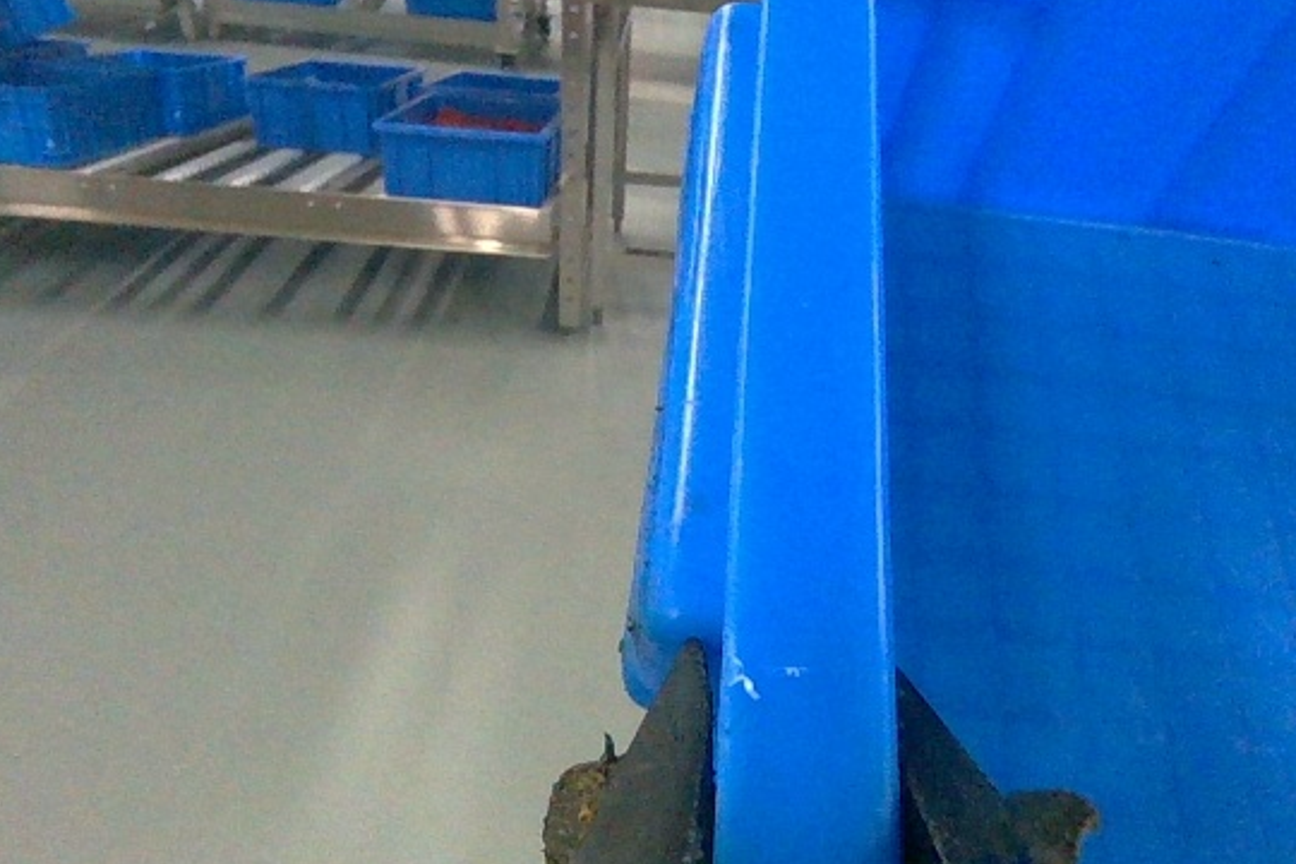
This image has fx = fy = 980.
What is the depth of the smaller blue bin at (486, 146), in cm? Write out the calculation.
Physical size ≈ 33.2 cm
Endpoints: (379, 137), (558, 152)
Size in pixels = sqrt((558 - 379)^2 + (152 - 137)^2) = 180 px
Distance = focal length * physical size / size in pixels = 980 * 33.2 / 180 = 180.8 cm
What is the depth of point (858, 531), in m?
0.089
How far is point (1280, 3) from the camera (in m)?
0.243
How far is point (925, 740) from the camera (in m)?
0.079
